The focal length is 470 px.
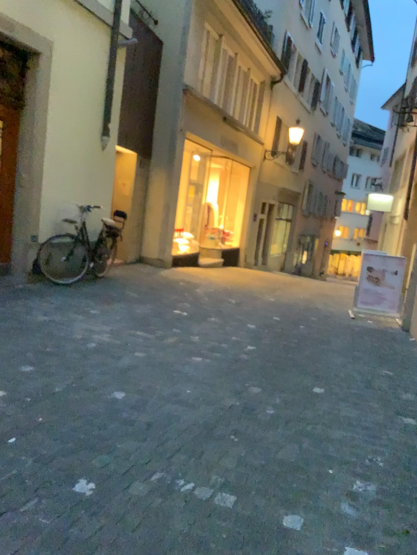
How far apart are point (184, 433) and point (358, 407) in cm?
139

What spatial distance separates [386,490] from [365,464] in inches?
9.1

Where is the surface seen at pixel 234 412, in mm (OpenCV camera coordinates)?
(176, 923, 3059)

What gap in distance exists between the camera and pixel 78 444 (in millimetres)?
2467

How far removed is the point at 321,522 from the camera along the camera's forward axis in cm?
203

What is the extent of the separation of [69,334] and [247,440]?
7.27 feet

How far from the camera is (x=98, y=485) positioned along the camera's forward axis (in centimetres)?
213

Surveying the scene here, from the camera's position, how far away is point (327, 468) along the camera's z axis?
247 centimetres

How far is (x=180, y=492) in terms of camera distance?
2139mm

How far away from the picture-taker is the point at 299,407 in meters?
3.25

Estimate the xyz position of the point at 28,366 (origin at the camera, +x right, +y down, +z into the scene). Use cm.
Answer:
(-131, 70, 341)

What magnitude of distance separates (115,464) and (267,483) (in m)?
0.75

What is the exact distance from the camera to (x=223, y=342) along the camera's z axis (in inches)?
183

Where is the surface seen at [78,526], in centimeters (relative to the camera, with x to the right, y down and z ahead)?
(-51, 102, 185)

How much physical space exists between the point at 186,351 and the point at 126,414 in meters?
1.42

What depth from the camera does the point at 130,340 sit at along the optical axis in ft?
14.3

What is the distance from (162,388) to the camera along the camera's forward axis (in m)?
3.34
